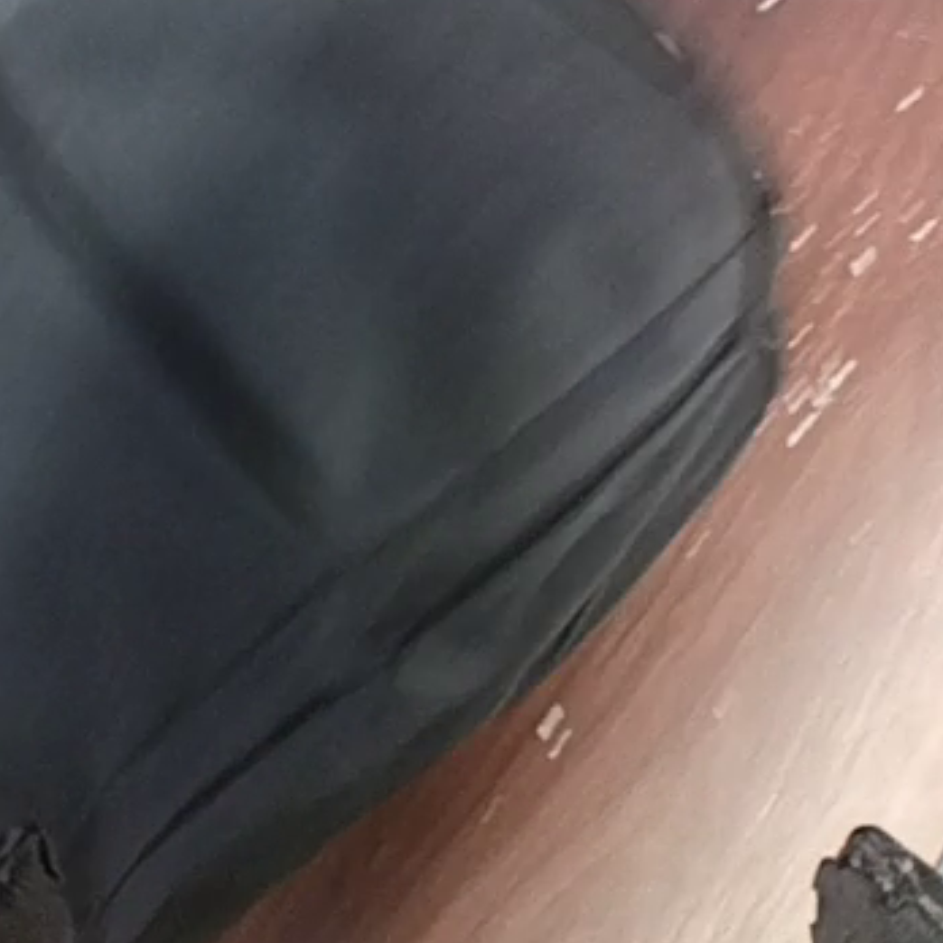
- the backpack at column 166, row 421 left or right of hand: left
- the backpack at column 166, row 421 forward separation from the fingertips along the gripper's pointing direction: 0.109 m
